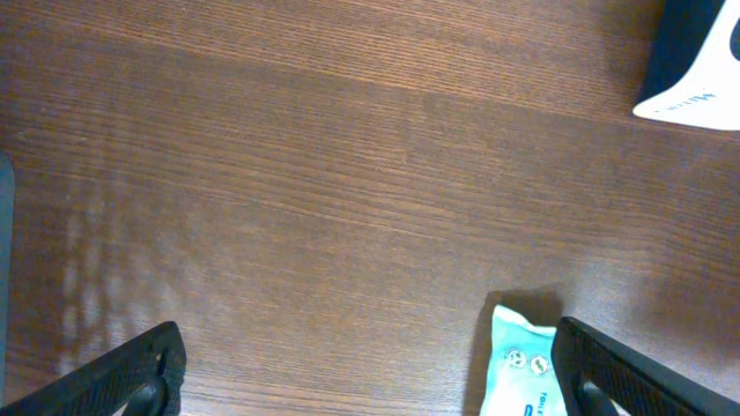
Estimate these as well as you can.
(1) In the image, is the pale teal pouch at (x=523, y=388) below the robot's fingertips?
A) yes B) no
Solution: A
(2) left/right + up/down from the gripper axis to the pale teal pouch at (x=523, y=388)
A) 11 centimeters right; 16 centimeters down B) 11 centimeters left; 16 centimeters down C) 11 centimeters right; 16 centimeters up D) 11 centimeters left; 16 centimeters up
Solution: A
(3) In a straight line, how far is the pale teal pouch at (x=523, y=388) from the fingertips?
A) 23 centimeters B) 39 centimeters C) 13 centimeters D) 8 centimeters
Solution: A
